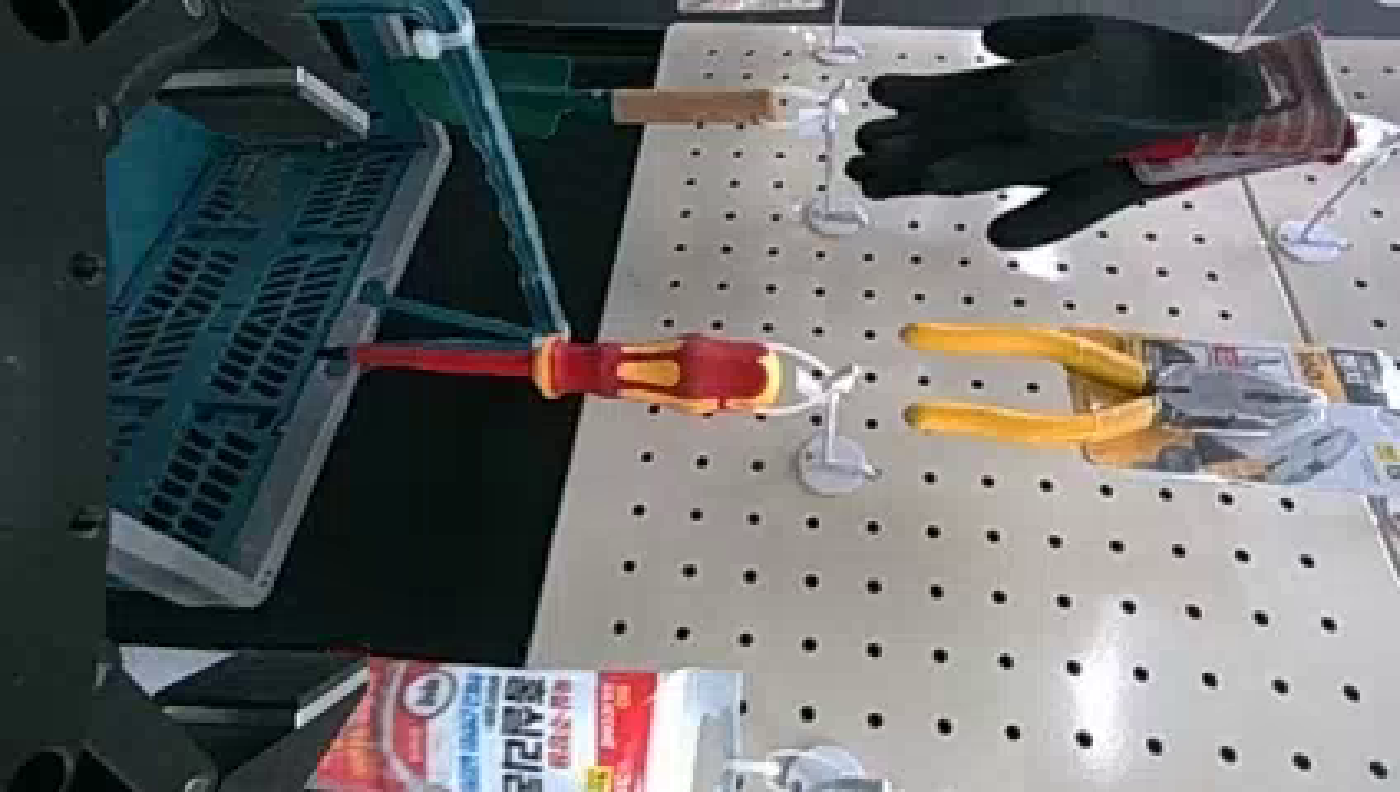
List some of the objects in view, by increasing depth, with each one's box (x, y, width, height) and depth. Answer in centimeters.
1. silicone sealant package: [310, 660, 433, 132]; 21.6 cm
2. yellow handled pliers: [901, 323, 423, 123]; 28.2 cm
3. red screwdriver: [347, 333, 436, 79]; 28.4 cm
4. silicone sealant package: [1133, 26, 224, 159]; 32.6 cm
5. black glove: [845, 16, 426, 232]; 35.3 cm
6. white pegboard hook: [796, 363, 86, 132]; 36.2 cm
7. white pegboard hook: [806, 79, 66, 159]; 45.4 cm
8. white pegboard hook: [806, 0, 59, 66]; 55.1 cm

